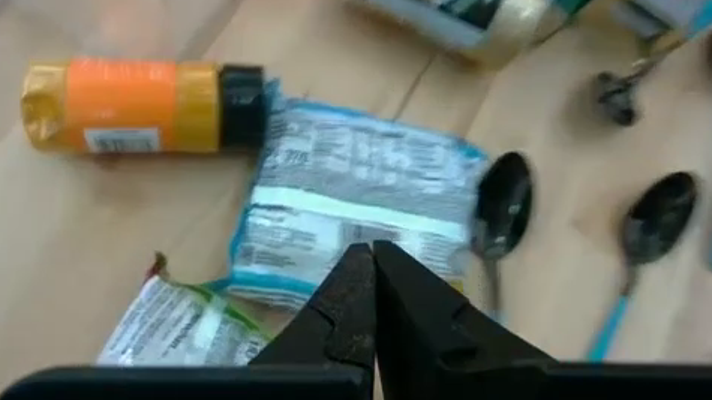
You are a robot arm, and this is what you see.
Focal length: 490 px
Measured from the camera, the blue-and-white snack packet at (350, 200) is 25.1 centimetres away.
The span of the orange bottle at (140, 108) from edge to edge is 4.5 centimetres.
